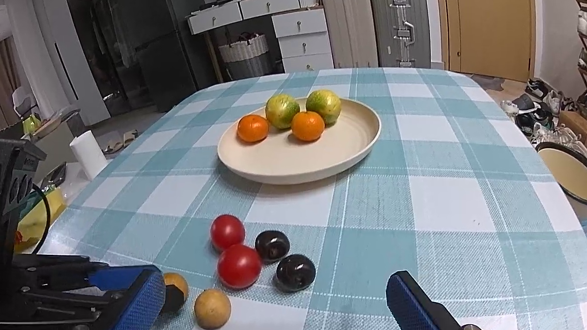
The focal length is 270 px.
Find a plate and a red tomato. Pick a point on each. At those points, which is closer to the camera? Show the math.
Plate: at (281, 159), depth ≈ 28.7 cm
Red tomato: at (239, 267), depth ≈ 16.5 cm
Compare the depths: 16.5 < 28.7
Answer: red tomato
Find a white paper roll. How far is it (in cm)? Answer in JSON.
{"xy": [86, 151], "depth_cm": 54.9}
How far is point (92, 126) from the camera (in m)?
2.674
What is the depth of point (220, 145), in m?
0.304
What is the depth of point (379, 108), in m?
0.344
